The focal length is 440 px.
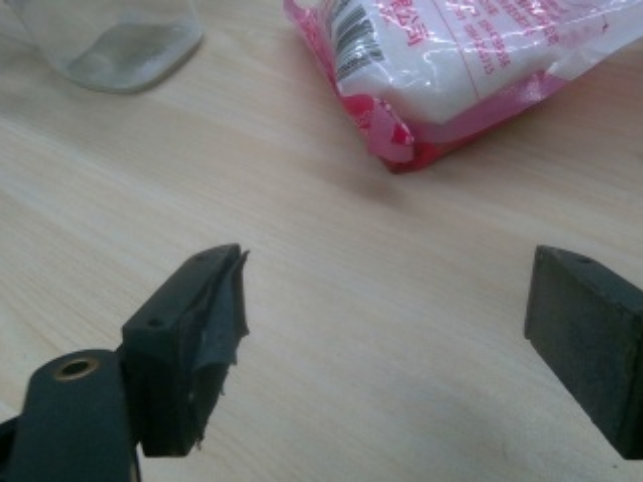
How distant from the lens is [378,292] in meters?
0.15

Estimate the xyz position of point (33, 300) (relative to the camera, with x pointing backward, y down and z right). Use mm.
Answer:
(-170, 22, -109)

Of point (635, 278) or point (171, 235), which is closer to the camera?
point (635, 278)

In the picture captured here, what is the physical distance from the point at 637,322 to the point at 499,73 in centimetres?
10.6

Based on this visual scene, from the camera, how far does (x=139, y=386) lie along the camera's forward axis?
0.222 feet

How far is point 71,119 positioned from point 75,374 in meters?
0.21

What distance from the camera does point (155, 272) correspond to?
17.0cm

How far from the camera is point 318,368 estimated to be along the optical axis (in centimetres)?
14.0

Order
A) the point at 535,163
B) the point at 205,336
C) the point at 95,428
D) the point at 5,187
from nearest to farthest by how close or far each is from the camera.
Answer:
the point at 95,428 < the point at 205,336 < the point at 535,163 < the point at 5,187

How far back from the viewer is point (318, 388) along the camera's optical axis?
0.14 metres

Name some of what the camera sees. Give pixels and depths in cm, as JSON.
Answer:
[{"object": "jar", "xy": [107, 33], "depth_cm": 21.4}]

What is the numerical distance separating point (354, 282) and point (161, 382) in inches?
3.82

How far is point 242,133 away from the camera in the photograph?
0.690 ft

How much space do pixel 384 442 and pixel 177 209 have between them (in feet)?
0.40

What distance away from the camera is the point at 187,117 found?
8.72 inches

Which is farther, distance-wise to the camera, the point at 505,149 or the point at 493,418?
the point at 505,149

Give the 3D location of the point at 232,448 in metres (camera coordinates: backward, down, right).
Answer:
(-0.130, 0.061, -0.026)

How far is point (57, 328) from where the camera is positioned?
0.16m
